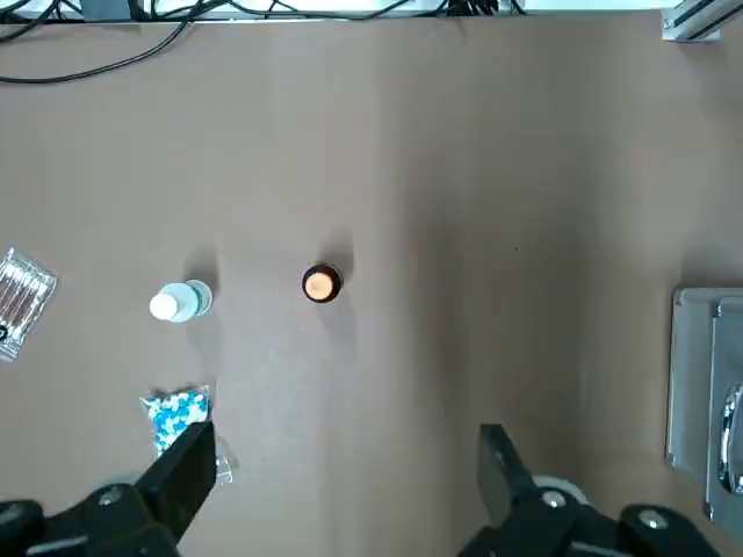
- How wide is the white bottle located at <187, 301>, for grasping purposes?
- Approx. 4.4 cm.
